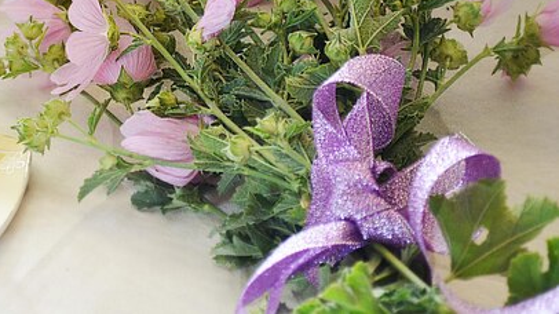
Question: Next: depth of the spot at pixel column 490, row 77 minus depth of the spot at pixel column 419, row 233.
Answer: 201 millimetres

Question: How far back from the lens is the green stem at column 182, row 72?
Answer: 802 millimetres

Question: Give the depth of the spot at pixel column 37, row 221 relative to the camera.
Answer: 837 millimetres

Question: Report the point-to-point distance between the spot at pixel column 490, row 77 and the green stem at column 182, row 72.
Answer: 192 millimetres

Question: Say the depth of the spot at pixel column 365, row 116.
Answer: 761 millimetres

